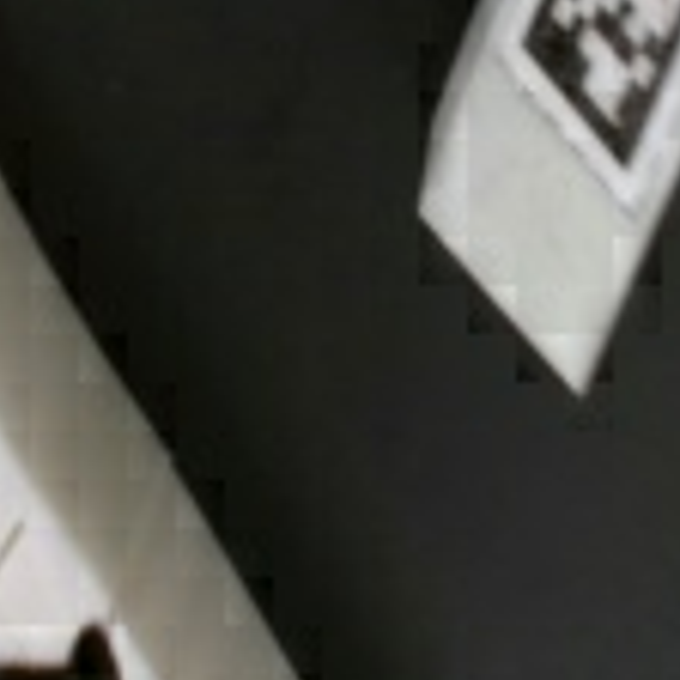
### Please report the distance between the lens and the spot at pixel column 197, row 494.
Maybe 19.9 cm.

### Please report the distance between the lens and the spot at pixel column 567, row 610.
Maybe 19.0 cm.

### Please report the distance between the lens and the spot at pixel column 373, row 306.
Maybe 18.4 cm.

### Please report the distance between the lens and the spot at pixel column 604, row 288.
Maybe 14.2 cm.

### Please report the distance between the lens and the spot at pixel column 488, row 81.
Maybe 14.1 cm.

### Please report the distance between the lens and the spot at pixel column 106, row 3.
Maybe 18.1 cm.

